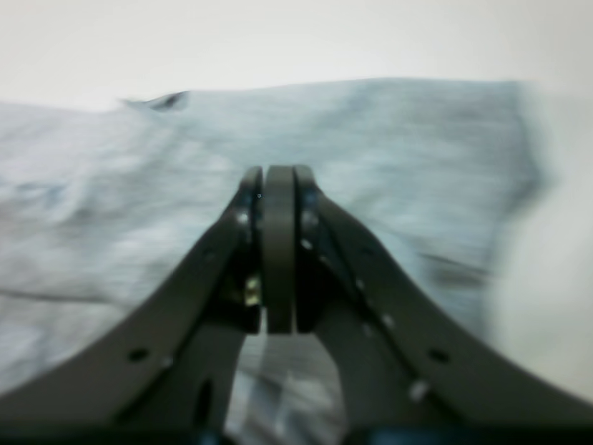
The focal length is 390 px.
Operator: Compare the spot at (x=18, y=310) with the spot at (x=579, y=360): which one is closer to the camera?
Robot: The spot at (x=579, y=360)
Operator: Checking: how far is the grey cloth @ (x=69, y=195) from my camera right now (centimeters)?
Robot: Approx. 22.3 cm
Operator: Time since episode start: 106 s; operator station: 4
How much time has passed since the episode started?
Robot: 106 s
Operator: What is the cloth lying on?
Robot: The cloth is lying on a plain, whitish surface.
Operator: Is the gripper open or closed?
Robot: Closed, or very nearly so.
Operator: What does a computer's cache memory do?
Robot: Keeps frequently used data quickly accessible.
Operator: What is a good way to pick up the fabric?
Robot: Pinch a raised fold and lift gently.
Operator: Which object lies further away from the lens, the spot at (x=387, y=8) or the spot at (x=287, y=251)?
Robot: The spot at (x=387, y=8)
